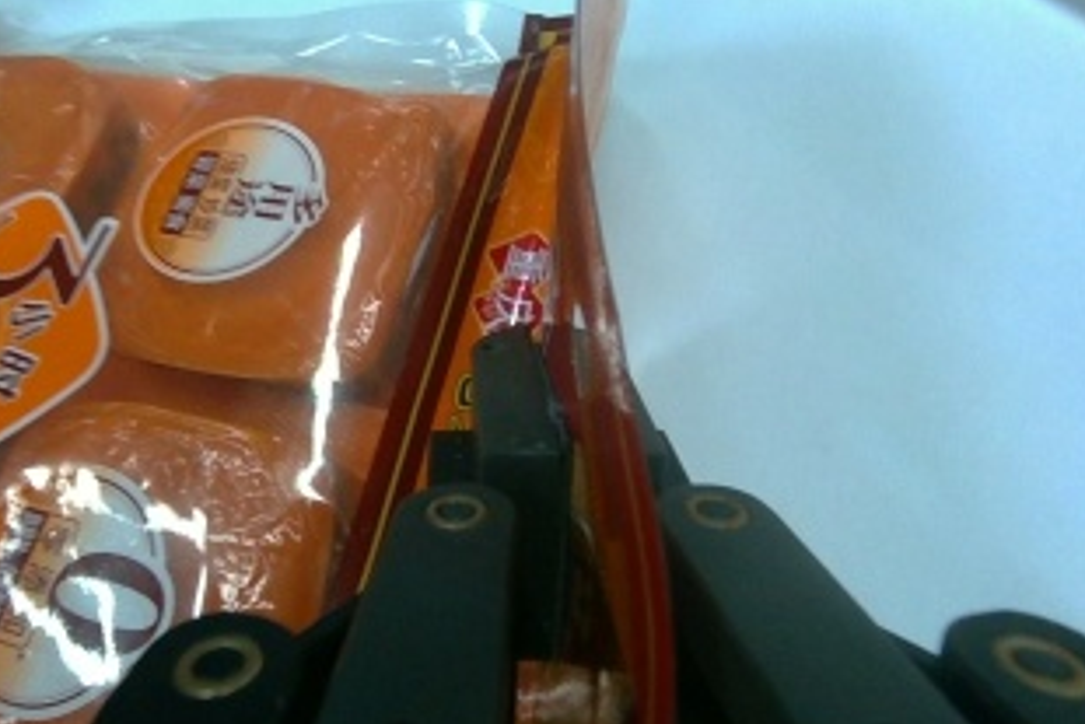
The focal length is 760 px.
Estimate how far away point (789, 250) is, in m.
0.141
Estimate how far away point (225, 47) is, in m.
0.188
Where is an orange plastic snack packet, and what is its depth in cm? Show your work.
Pixel: (285, 194)
Endpoints: (239, 377), (307, 80)
Size in pixels = sqrt((307 - 239)^2 + (377 - 80)^2) = 305 px
Real size ≈ 5.4 cm
Distance from the camera = focal length * real size / size in pixels = 760 * 5.4 / 305 = 13.5 cm
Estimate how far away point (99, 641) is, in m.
0.108
